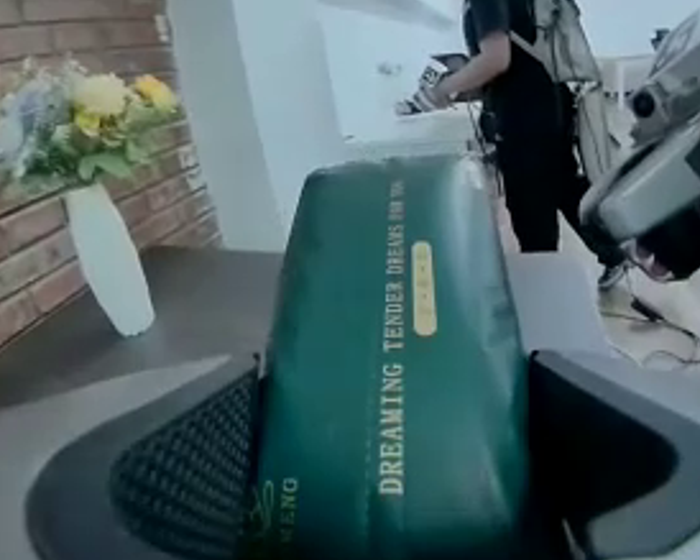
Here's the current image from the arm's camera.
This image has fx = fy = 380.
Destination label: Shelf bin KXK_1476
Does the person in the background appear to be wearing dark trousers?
Yes, the trousers are dark.
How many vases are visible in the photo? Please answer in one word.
One
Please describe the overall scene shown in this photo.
A green package with gold lettering is positioned between two dark gripper fingers above a grey surface. To the left, a white vase of flowers stands near a brick wall. In the background, a person in dark clothing is standing in a bright room, with part of a grey and black device visible at the right.
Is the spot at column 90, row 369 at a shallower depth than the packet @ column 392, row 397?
No
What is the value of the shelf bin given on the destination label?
KXK_1476
